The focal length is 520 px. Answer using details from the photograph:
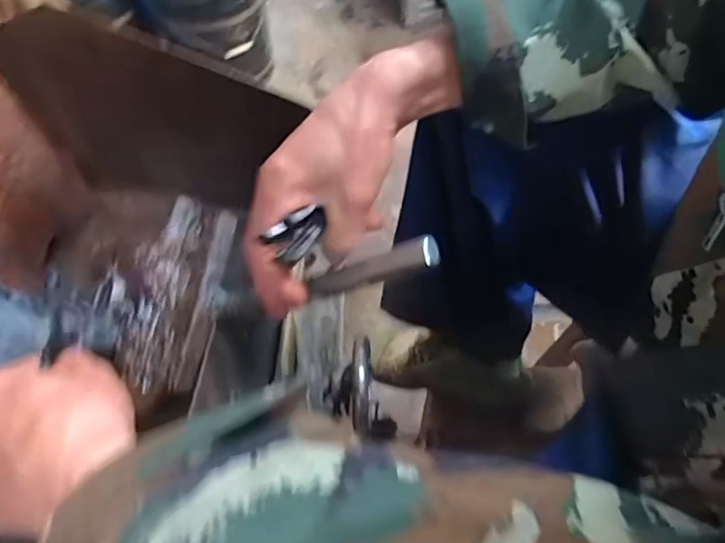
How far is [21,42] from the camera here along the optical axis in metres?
0.448

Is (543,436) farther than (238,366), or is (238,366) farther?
(543,436)

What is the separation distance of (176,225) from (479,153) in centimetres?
24.5

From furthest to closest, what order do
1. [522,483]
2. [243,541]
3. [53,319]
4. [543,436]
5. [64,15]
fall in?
[543,436]
[53,319]
[64,15]
[522,483]
[243,541]

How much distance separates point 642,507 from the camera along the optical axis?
8.77 inches

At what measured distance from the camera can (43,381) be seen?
0.853 feet

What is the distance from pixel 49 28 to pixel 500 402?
654 mm

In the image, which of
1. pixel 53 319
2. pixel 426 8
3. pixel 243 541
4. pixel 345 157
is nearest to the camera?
pixel 243 541

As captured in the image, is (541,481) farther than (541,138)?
No

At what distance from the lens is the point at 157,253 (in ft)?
1.339

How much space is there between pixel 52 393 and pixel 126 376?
0.108 metres

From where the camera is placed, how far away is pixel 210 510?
19.3cm

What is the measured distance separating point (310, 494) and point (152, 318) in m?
0.228

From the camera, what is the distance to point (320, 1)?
7.519ft

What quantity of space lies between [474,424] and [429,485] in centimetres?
52.0

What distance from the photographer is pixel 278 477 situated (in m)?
0.208

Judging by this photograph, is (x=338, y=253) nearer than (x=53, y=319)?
Yes

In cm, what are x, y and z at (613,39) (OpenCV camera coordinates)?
(15.2, -14.1, 31.1)

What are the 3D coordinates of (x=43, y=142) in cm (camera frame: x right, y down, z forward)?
(-32.5, -13.2, 53.6)

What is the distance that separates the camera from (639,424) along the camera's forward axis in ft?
0.990

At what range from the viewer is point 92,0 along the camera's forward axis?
1.515 meters

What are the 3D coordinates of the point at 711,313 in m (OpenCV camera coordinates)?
(0.191, 0.023, 0.280)

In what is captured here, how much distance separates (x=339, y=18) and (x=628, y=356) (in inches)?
79.07
